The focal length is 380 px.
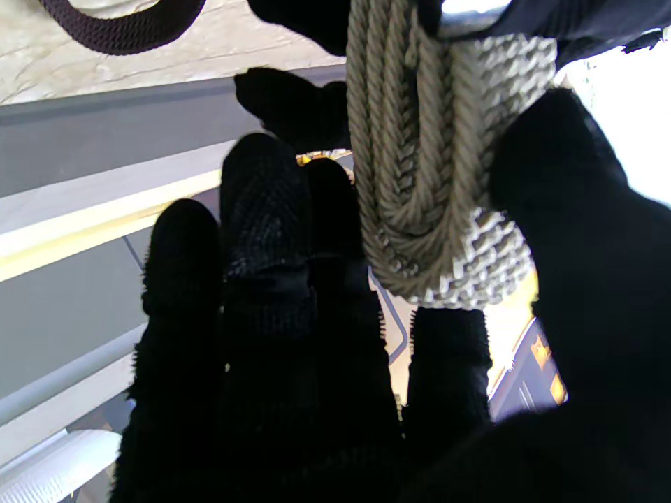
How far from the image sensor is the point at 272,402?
0.09 meters

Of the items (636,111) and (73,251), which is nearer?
(73,251)

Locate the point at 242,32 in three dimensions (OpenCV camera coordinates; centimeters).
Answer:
(-9.9, -23.4, 40.6)

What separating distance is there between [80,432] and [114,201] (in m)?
0.21

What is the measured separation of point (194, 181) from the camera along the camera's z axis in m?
0.44

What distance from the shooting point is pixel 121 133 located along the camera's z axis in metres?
0.41

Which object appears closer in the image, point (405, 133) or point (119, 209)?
point (405, 133)

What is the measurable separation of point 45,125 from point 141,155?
0.284 ft

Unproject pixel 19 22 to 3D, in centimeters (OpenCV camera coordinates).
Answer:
(-21.9, -15.9, 26.2)

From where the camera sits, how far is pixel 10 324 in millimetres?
311

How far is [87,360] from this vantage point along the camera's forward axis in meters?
0.34

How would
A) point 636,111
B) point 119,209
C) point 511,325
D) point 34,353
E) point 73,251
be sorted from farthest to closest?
point 636,111
point 511,325
point 119,209
point 73,251
point 34,353

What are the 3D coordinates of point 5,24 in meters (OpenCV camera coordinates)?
(-0.225, -0.156, 0.258)

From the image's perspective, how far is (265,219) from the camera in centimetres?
8.2

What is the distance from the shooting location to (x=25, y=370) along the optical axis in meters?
0.31

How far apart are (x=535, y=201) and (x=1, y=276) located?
0.40 metres

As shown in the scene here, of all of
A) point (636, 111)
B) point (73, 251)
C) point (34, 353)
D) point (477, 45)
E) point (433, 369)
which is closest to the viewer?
point (477, 45)

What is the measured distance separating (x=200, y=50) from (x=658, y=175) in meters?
4.21

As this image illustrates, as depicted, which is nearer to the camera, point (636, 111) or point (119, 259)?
point (119, 259)

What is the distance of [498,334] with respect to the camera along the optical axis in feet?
2.39

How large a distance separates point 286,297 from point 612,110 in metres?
3.99

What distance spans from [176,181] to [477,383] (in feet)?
1.31

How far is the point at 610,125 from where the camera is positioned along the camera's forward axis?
3.19 metres
